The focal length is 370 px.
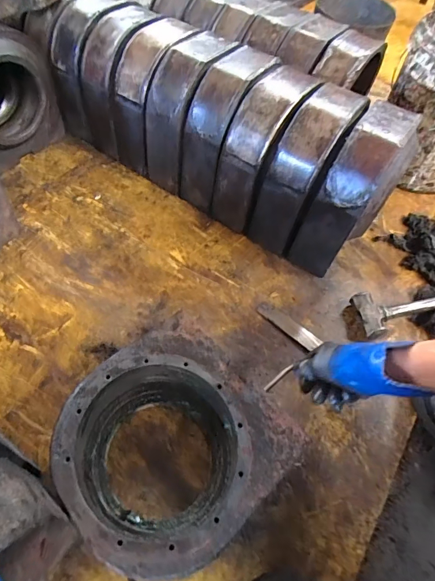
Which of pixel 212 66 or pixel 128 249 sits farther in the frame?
pixel 128 249

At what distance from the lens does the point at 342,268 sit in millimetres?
880

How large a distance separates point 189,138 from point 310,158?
0.260 m

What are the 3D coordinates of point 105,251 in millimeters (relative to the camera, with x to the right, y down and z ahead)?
(-259, -91, 825)

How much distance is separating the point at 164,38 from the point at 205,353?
2.365 feet

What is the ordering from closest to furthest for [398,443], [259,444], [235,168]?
[259,444] → [398,443] → [235,168]

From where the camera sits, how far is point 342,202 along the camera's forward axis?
699 mm

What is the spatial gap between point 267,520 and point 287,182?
1.913 feet

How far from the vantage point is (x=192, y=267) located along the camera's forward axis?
83.2 cm

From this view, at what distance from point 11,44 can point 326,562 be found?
3.734 ft

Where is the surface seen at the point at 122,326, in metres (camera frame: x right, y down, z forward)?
(-0.193, 0.071, 0.732)

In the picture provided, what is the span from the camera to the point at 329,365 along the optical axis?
1.828ft

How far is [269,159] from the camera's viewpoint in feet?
2.470

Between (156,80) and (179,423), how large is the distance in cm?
68.3

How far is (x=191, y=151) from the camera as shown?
80.4 centimetres

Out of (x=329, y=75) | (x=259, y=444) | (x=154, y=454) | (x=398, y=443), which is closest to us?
(x=259, y=444)

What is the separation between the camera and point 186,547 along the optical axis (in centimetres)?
45.8

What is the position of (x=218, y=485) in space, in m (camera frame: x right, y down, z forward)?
(-0.001, 0.299, 0.584)

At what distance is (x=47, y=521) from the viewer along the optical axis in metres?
0.378

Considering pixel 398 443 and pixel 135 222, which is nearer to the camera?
pixel 398 443

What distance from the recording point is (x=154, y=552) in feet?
1.475

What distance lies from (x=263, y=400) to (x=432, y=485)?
13.33 inches

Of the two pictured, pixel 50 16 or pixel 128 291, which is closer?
pixel 128 291
